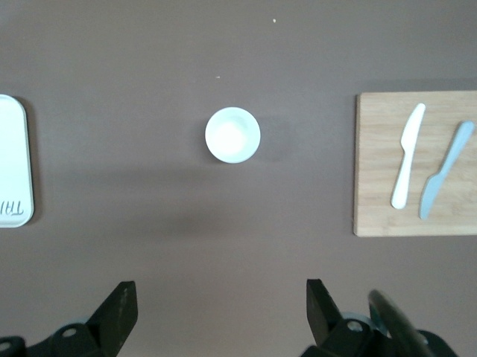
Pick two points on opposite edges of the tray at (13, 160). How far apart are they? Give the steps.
Actual size ≈ 21.4 cm
Opposite edges: (17, 100), (17, 227)
Size in the image = 227 - 100 = 127 px
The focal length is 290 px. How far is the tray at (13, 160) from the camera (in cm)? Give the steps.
Distance from the camera = focal length × actual size / size in the image = 290 × 21.4 / 127 = 48.9 cm
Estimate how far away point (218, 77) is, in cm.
47.0
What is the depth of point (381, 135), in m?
0.467
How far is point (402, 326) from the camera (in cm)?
10.4
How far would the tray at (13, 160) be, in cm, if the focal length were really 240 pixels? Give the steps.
Distance from the camera = focal length × actual size / size in the image = 240 × 21.4 / 127 = 40.4 cm
